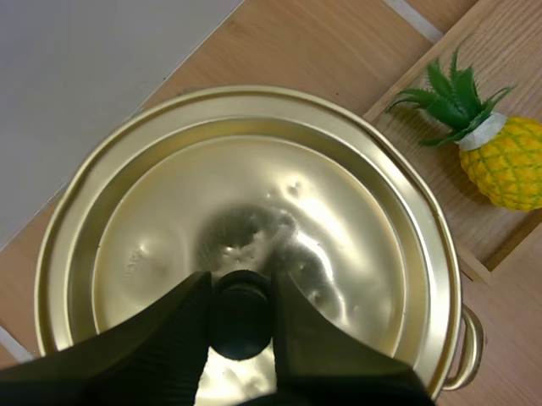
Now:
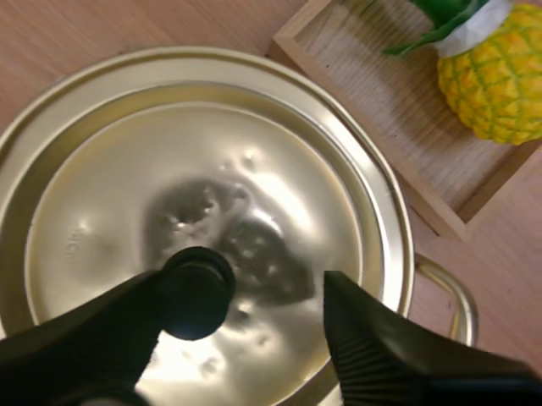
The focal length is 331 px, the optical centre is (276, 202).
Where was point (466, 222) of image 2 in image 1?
[490, 271]
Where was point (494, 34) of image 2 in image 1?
[494, 138]
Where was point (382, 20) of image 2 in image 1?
[417, 121]
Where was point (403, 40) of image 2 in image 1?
[434, 134]
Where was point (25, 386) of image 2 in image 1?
on the gripper
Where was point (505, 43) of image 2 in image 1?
[502, 145]
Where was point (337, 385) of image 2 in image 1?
hidden
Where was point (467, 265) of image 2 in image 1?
[499, 306]
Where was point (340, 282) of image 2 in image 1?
on the gripper
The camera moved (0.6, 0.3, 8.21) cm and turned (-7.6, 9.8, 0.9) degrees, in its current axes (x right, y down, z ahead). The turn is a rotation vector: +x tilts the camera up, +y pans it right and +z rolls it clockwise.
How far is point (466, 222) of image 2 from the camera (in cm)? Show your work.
Match in image 1: (490, 271)
Lens distortion: small
Without the rotation = (490, 271) rotated by (7.6, -9.8, -0.9) degrees = (415, 220)
Disparity in x = 415 - 466 = -51 px
Pixels from centre = 415 - 276 = 139 px
Depth = (focal length * move right - pixels from centre * move ahead) / disparity = (331 * 0.6 - 139 * 8.21) / (-51) = (198.6 - 1141.19) / (-51) = -942.59 / (-51) = 18.5 cm
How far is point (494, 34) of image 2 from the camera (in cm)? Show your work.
Match in image 1: (494, 138)
Lens distortion: small
Without the rotation = (494, 138) rotated by (7.6, -9.8, -0.9) degrees = (425, 96)
Disparity in x = 425 - 494 = -69 px
Pixels from centre = 425 - 276 = 149 px
Depth = (focal length * move right - pixels from centre * move ahead) / disparity = (331 * 0.6 - 149 * 8.21) / (-69) = (198.6 - 1223.29) / (-69) = -1024.69 / (-69) = 14.9 cm
